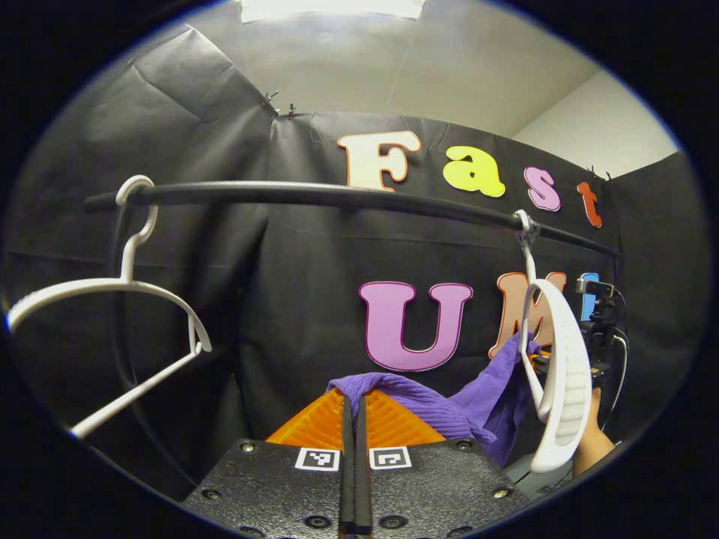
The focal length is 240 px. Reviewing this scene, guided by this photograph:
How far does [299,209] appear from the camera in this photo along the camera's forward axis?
62.9 centimetres

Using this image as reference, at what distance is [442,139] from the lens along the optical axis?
0.708 metres

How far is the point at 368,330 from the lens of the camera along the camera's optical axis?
0.595 meters

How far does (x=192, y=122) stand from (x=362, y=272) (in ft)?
1.966

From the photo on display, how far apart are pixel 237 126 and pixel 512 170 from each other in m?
0.931

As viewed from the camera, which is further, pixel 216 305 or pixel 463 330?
pixel 463 330

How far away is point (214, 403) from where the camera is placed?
1.419 ft

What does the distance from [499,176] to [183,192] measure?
2.893 feet

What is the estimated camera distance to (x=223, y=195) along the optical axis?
138 mm

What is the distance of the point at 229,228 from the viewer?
1.610ft

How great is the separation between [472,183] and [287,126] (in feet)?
2.281

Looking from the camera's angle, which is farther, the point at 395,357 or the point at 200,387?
the point at 395,357

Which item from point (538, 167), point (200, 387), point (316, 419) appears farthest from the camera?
point (538, 167)

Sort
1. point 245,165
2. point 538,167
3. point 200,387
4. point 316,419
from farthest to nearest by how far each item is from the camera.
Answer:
point 538,167
point 245,165
point 200,387
point 316,419

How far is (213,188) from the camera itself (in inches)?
5.30

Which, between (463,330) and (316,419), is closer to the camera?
(316,419)

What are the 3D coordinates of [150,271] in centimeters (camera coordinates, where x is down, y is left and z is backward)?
(0.1, 33.5, -27.7)

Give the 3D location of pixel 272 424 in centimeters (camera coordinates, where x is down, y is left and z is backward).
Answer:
(50.7, 24.8, -52.3)

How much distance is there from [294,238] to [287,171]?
0.857 feet

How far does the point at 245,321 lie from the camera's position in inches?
22.14

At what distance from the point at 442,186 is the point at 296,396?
80.5cm

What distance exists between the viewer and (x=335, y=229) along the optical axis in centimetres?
63.7

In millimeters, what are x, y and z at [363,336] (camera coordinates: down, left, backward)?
(195, -11, -592)
